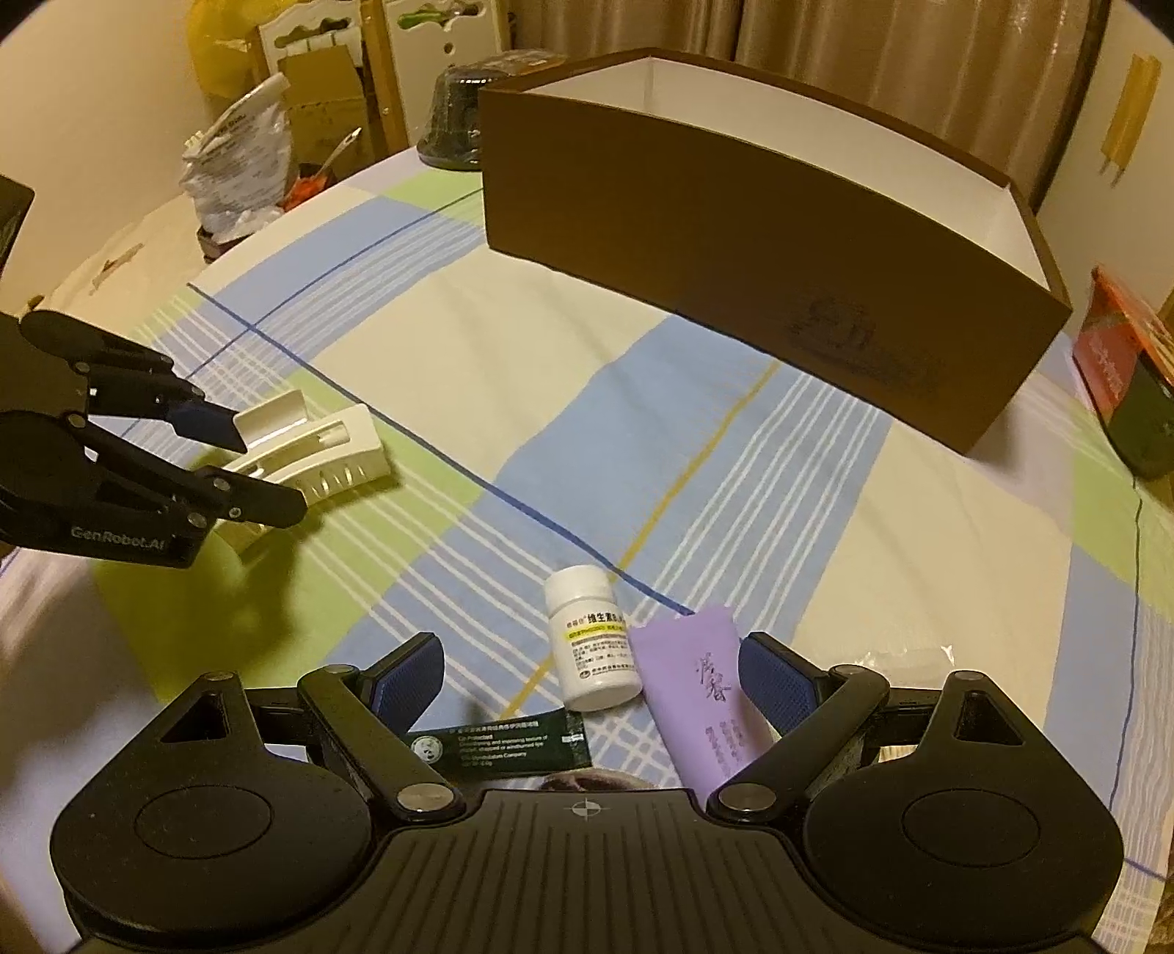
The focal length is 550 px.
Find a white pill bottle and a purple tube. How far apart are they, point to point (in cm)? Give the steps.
White pill bottle: at (595, 639), depth ≈ 17.0 cm
Purple tube: at (705, 690), depth ≈ 17.4 cm
Difference across the image ≈ 4.2 cm
Depth difference = 17.4 - 17.0 = 0.4 cm
Total distance = √(difference across the image² + depth difference²) = √(4.2² + 0.4²) = 4.2 cm
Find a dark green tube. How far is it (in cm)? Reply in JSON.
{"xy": [507, 745], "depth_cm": 16.4}
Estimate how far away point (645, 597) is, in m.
0.207
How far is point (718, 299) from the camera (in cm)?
27.9
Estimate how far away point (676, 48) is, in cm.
100.4
